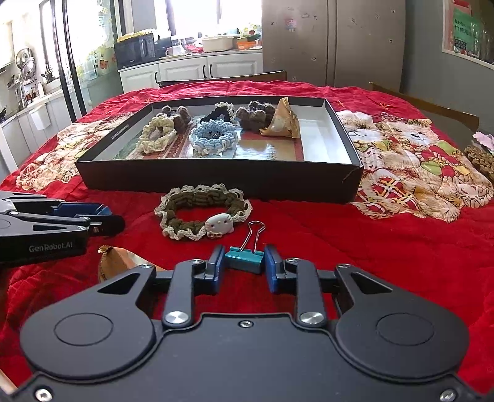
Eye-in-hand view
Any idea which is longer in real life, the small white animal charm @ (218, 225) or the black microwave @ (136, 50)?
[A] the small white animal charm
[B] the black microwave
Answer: [B]
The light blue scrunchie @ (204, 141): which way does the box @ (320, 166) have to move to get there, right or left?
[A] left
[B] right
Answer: [A]
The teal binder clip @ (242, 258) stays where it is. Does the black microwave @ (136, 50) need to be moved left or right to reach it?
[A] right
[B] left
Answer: [A]
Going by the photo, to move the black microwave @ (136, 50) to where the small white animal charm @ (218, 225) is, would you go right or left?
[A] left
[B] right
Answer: [B]
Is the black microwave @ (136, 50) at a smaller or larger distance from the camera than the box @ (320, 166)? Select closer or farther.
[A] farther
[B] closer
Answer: [A]
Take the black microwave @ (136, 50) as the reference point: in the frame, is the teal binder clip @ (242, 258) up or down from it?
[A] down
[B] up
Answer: [A]
